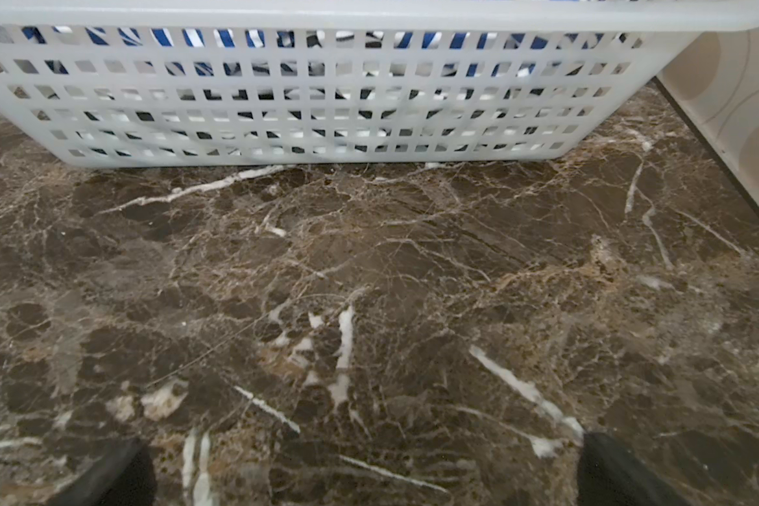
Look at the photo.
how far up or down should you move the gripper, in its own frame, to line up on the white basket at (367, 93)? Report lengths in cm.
up by 4.7 cm

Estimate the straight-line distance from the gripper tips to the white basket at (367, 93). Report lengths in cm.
roughly 13.3 cm

